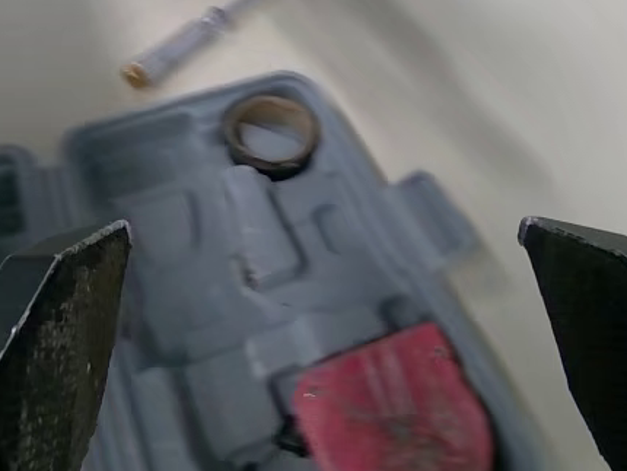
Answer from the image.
The distance from the surface at (177, 234) to the surface at (448, 381) is 123 millimeters.
With the surface at (168, 200) set to zero depth, the surface at (471, 130) sits at 50 millimeters.
Comparing the surface at (448, 381) and the surface at (406, 101), the smaller distance from the camera belongs to the surface at (448, 381).
